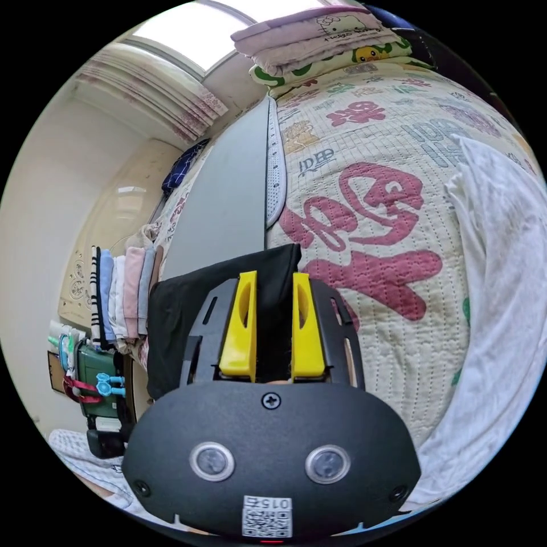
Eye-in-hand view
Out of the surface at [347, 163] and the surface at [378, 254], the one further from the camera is the surface at [347, 163].
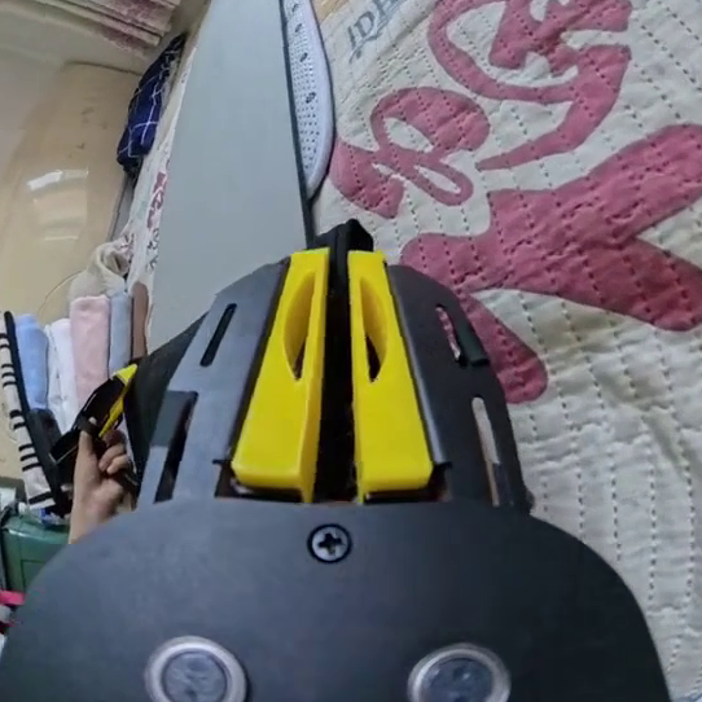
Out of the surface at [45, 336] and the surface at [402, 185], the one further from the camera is the surface at [45, 336].
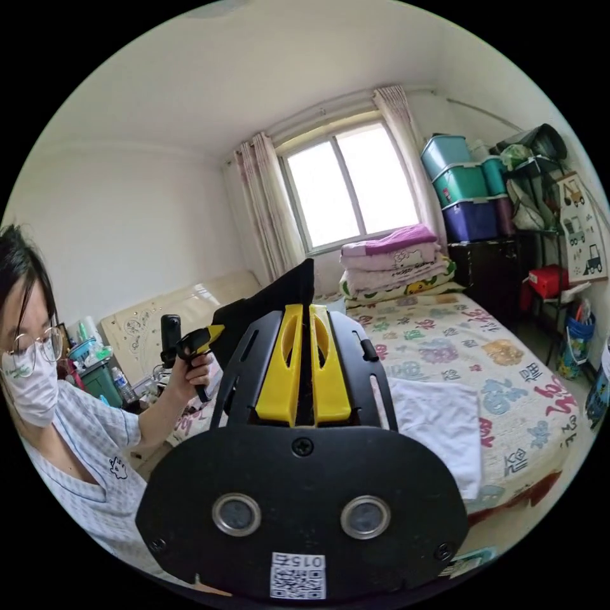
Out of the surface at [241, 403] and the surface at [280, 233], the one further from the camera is the surface at [280, 233].
